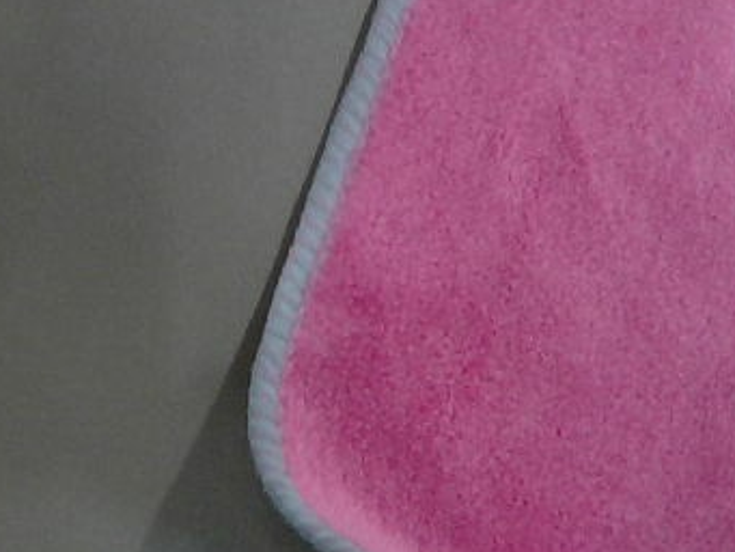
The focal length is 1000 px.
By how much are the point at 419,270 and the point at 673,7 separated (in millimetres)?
94

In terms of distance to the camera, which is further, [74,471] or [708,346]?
[708,346]

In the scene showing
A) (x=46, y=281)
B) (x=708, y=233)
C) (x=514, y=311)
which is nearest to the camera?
(x=46, y=281)

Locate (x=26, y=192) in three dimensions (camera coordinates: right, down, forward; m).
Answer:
(-0.063, -0.015, 0.187)

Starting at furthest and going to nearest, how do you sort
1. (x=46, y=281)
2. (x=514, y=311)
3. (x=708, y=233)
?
(x=708, y=233), (x=514, y=311), (x=46, y=281)

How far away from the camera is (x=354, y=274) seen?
21.3 centimetres

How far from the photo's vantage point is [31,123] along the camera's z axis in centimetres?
18.6

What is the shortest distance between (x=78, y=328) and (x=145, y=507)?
3.8 centimetres

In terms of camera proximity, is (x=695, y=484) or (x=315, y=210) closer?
(x=315, y=210)

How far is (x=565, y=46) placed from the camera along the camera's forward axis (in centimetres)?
23.2

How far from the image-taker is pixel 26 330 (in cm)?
18.9

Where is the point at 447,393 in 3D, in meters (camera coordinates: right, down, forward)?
(0.018, 0.026, 0.222)

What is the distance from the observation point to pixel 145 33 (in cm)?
19.4

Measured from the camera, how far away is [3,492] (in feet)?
0.620

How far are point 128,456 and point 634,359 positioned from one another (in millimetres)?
123

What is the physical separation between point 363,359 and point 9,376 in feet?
0.232

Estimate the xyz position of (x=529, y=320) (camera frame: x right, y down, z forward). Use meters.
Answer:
(0.037, 0.010, 0.232)

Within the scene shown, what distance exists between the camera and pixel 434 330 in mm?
221

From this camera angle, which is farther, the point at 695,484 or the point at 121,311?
the point at 695,484

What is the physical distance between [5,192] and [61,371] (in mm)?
35

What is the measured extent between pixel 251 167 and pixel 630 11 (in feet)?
0.336

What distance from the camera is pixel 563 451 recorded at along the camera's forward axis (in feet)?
0.779

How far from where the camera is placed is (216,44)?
200 millimetres
